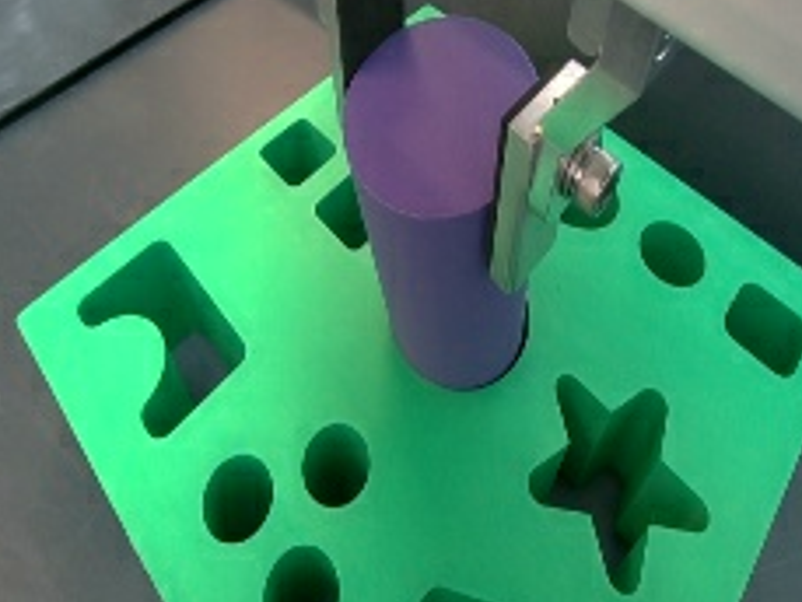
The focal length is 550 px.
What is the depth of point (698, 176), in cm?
28.3
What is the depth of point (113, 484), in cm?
17.2
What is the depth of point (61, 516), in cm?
21.7
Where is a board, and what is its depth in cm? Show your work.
Position in the image: (309, 323)
Edge pixels: (36, 362), (781, 490)
Size in the image = √((781 - 36)² + (490 - 362)²) = 756 px
Real size ≈ 25.6 cm
Depth = focal length · real size / size in the image = 550 · 25.6 / 756 = 18.6 cm
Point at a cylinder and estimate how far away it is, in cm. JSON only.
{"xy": [453, 253], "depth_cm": 13.7}
